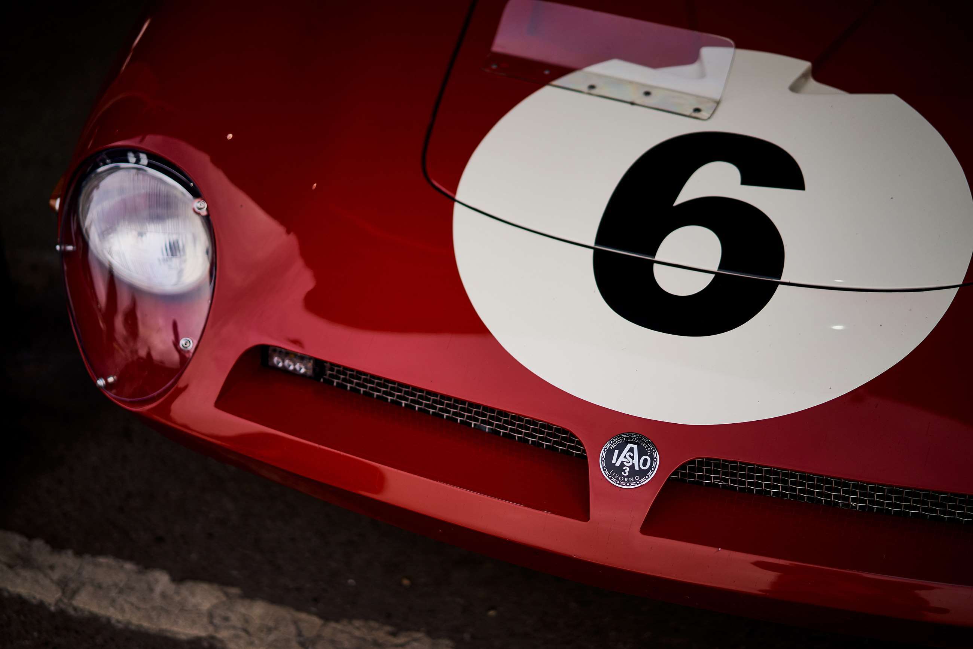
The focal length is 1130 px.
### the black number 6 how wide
0.187 m

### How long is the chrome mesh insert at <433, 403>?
0.323 m

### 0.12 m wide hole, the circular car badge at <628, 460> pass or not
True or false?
True

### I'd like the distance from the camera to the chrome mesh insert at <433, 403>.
1.120 m

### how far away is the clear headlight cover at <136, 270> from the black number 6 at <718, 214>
0.583 m

